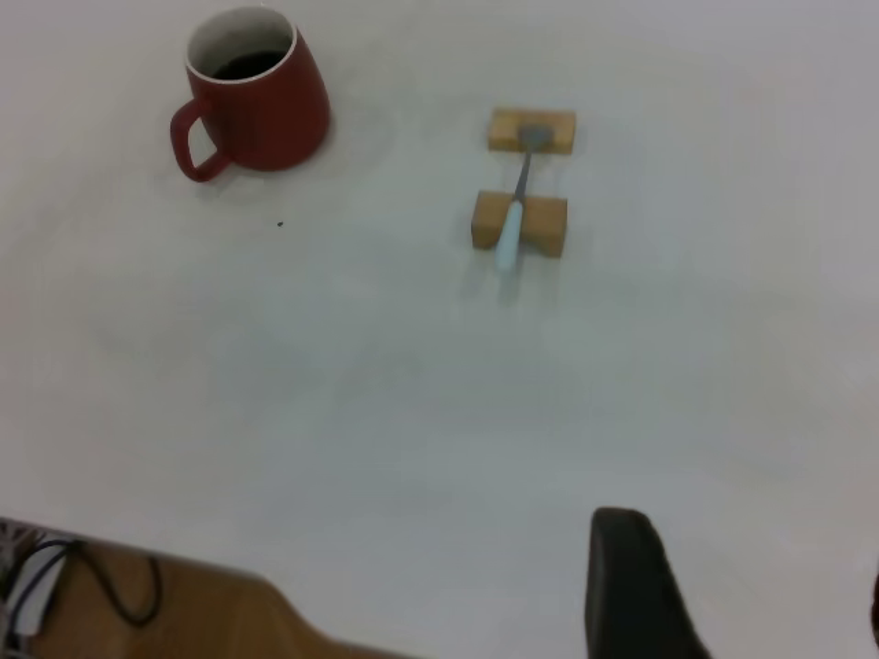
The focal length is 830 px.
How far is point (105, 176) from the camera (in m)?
0.629
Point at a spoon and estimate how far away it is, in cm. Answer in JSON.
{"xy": [514, 205], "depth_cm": 54.6}
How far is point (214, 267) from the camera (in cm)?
58.1
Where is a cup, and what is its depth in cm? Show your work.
Pixel: (254, 96)
Opposite edges: (193, 99), (322, 80)
Span in the image = sqrt((322 - 193)^2 + (99 - 80)^2) = 130 px
Real span: about 9.2 cm
Depth = focal length * real span / span in the image = 830 * 9.2 / 130 = 58.7 cm
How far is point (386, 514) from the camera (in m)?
0.483
